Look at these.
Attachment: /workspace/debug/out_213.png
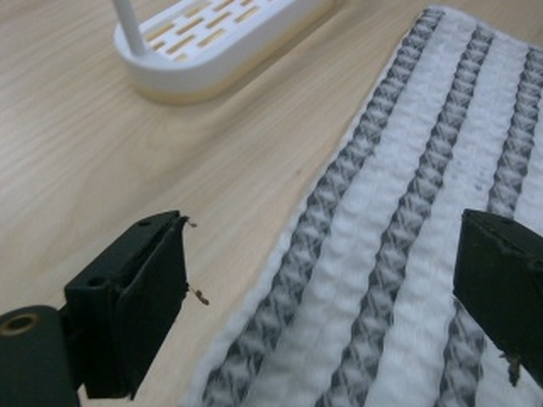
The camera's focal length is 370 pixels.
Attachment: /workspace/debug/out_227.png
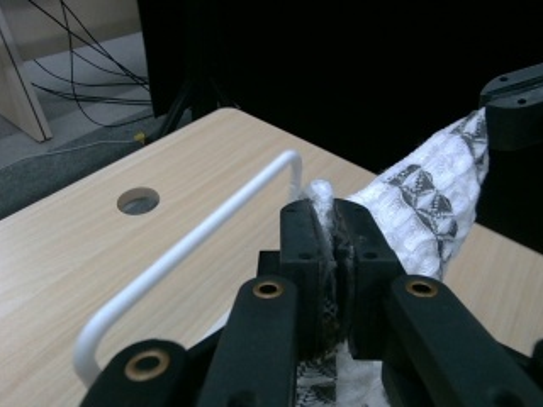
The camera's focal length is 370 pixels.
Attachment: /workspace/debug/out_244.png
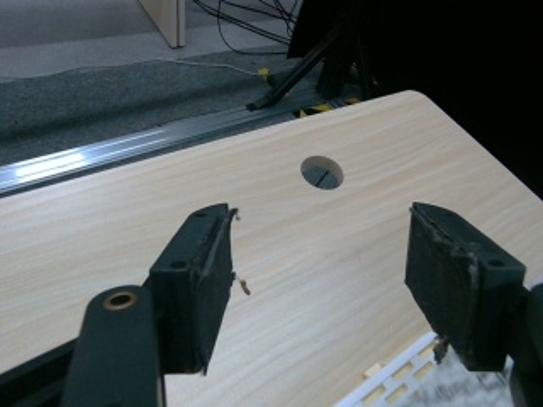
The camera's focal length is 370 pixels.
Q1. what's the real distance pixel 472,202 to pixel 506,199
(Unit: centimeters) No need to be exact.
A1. 5 cm

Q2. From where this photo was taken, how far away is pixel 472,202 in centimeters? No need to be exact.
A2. 42 cm

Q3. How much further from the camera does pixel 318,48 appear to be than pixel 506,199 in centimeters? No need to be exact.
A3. 88 cm

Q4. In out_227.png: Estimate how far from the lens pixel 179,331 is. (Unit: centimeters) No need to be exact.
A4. 34 cm

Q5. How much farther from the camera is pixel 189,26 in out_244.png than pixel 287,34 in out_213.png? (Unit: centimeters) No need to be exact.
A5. 143 cm

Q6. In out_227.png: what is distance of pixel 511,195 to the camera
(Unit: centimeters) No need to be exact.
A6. 94 cm

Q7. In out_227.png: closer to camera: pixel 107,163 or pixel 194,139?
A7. pixel 194,139

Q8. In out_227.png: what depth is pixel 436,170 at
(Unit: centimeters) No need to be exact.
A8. 14 cm

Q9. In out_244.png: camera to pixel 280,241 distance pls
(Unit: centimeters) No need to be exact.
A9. 34 cm

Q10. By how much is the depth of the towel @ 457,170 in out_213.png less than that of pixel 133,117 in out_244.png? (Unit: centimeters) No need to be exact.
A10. 110 cm

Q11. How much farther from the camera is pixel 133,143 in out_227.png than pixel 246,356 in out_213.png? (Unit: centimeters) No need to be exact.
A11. 145 cm

